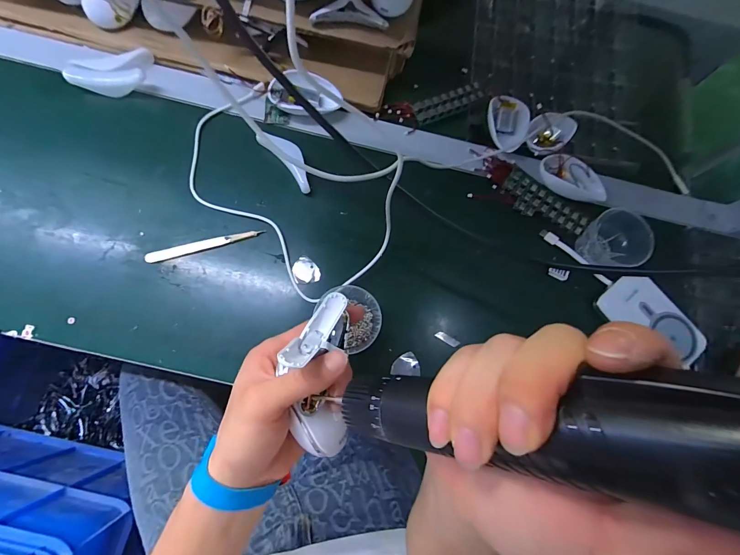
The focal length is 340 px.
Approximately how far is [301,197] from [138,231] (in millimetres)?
182

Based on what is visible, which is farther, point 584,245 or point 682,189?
point 682,189

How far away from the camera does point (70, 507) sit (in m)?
0.485

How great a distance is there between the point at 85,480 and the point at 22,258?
1.376 feet

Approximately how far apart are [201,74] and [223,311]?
30.2 centimetres

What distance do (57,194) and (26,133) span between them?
0.286 ft

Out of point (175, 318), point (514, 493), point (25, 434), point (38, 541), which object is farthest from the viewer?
point (25, 434)

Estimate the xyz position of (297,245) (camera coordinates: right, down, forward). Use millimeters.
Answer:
(-84, -37, 393)

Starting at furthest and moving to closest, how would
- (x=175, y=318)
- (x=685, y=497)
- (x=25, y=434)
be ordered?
1. (x=25, y=434)
2. (x=175, y=318)
3. (x=685, y=497)

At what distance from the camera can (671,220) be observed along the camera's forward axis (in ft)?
1.400

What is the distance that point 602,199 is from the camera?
1.303 feet

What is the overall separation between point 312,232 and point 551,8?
47.1 cm

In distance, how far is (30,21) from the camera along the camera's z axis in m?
0.407

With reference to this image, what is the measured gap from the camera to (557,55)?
466 mm

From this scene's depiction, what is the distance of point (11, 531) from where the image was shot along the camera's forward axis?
0.395 m

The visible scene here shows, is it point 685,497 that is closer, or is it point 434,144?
point 685,497

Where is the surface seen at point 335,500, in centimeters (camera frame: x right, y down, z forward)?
(-4.3, 28.5, 43.2)

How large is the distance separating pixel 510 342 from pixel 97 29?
58.1cm

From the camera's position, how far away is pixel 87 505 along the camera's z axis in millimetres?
502

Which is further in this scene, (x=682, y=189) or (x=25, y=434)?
(x=25, y=434)

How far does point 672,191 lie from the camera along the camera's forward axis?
1.461ft

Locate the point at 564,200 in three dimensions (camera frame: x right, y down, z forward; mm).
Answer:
(234, -93, 408)

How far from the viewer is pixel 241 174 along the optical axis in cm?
38.8
